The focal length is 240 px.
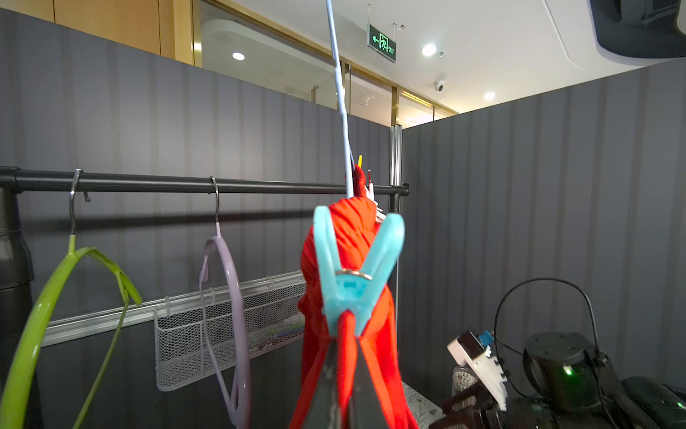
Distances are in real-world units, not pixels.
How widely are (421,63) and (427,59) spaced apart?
0.092 meters

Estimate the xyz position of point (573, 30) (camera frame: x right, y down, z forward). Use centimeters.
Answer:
(197.9, -147.3, 205.9)

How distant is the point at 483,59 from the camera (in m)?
2.504

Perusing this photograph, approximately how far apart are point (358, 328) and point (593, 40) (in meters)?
3.403

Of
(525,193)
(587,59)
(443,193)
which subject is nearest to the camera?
(525,193)

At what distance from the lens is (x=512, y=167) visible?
674 mm

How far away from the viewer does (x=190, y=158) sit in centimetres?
52.6

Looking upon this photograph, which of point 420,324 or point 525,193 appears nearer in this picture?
point 525,193

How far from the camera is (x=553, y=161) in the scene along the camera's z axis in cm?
60.8

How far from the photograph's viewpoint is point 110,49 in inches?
17.14

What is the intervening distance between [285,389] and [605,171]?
977mm

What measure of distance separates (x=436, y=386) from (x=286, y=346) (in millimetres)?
574

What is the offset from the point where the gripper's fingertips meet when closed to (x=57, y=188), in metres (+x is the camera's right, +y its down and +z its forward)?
(-0.285, -0.074, 0.145)

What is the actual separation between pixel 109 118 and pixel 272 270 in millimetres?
452

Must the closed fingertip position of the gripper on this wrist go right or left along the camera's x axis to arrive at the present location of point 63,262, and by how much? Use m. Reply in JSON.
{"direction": "left", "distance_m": 0.277}

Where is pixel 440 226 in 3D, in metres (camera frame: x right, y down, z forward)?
(0.341, 0.039, 0.841)

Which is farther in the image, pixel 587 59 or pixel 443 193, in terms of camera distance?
pixel 587 59

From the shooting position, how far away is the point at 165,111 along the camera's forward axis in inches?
19.38

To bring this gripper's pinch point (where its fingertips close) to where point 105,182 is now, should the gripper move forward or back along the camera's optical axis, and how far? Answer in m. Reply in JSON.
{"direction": "forward", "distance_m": 0.161}

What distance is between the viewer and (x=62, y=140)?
1.335ft

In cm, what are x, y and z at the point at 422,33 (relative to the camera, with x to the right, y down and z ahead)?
(72.7, -154.6, 219.6)

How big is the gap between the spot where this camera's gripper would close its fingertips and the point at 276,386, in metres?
0.762

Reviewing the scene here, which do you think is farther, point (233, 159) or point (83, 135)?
point (233, 159)

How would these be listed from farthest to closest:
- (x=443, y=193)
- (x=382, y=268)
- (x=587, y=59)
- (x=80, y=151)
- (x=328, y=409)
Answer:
(x=587, y=59) → (x=443, y=193) → (x=80, y=151) → (x=382, y=268) → (x=328, y=409)

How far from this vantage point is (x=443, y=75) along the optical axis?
2852 millimetres

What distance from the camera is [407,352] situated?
962mm

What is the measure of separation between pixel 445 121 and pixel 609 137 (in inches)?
15.56
